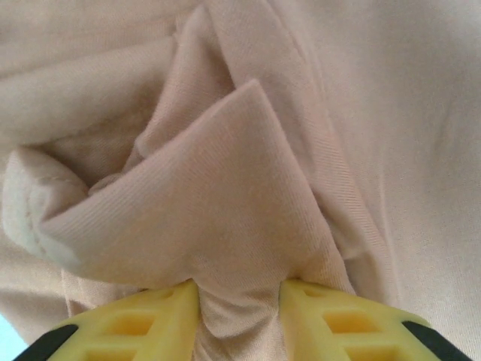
- Is the arm lined up on the tan cloth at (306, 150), give or take 3 centimeters? Answer yes or no.
- no
- How far is the tan cloth from where the picture was taken, in cm? Answer in a sentence.
- The camera is separated from the tan cloth by 8.0 centimeters.
